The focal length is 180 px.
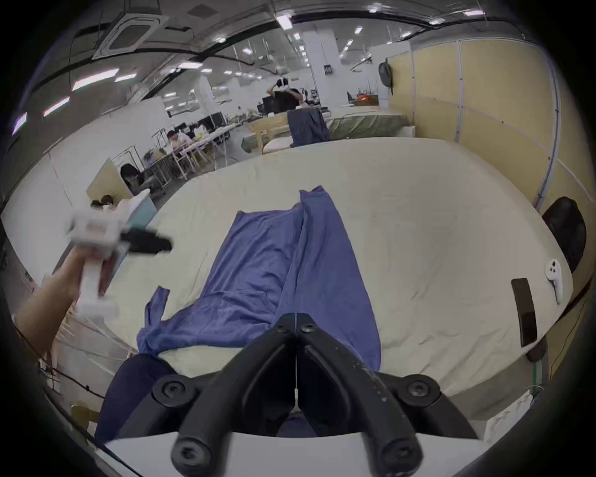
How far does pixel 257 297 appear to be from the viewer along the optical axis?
0.342m

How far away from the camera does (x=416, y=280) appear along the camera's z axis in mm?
286

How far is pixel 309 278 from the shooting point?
33.9 centimetres

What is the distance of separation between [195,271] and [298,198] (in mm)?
392

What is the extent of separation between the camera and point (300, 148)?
0.965 m

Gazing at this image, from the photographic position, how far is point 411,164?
592mm

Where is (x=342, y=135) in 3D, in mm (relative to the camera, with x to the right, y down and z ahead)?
(503, -1178, 1738)

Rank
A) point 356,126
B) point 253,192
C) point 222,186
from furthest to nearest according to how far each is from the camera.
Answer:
point 356,126
point 222,186
point 253,192

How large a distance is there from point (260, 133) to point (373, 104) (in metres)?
5.657

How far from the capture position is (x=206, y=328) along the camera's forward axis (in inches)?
12.20

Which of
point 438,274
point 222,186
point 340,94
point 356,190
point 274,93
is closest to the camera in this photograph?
point 438,274

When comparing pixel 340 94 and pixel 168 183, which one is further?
pixel 340 94

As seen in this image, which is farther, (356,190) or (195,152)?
(195,152)

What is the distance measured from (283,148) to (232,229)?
97.6 cm

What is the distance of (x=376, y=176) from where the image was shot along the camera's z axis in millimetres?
567

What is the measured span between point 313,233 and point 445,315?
34.3 cm

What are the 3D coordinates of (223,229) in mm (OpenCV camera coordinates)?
(-250, -32, 554)

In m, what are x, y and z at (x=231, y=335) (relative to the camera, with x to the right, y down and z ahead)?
(-0.127, 0.185, 0.289)

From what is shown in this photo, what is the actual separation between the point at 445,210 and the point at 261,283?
52.5cm

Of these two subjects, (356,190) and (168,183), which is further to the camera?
(168,183)

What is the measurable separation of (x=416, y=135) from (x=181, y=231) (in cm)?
267.0

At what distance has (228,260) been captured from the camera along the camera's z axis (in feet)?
1.451

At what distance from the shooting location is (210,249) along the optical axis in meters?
0.500
